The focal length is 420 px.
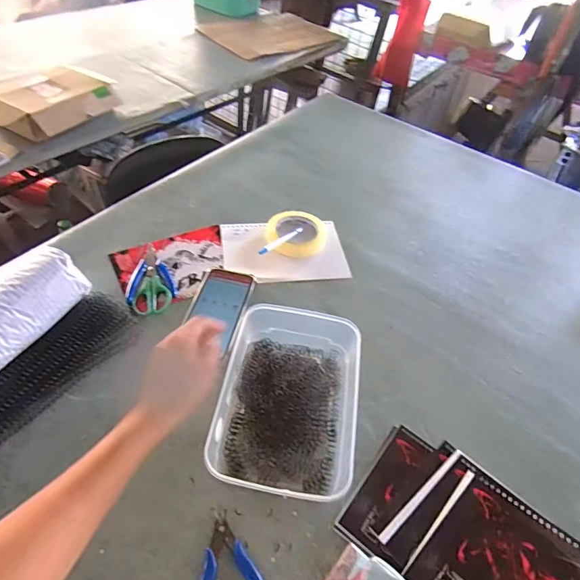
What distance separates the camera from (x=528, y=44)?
5.666 ft

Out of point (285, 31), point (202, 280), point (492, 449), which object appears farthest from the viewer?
point (285, 31)

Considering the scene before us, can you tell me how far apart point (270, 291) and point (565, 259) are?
591 millimetres

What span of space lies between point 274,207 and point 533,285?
511 mm

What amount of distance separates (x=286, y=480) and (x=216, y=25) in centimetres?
243.7

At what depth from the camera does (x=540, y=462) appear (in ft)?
1.739

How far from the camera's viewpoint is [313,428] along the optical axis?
0.513m

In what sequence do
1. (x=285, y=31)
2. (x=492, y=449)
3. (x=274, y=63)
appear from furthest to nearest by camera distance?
(x=285, y=31)
(x=274, y=63)
(x=492, y=449)

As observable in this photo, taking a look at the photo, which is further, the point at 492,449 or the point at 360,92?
the point at 360,92

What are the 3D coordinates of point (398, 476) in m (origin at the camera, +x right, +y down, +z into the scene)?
(0.126, 0.218, 0.485)

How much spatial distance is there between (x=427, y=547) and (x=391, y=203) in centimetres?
65.6

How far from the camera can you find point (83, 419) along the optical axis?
0.527 meters

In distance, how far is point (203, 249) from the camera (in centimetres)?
73.6

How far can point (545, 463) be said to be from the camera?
530mm

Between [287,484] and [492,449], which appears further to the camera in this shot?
[492,449]

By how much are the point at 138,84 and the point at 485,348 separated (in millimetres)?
1456

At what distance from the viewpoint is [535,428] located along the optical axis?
1.850 ft

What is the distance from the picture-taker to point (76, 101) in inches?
45.65

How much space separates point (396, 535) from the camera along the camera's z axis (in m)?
0.438

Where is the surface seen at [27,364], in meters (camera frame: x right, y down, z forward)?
(-0.334, 0.094, 0.528)

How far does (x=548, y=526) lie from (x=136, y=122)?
145.5 centimetres

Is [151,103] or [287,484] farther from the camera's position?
[151,103]

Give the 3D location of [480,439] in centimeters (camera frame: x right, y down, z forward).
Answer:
(24.9, 19.6, 54.5)
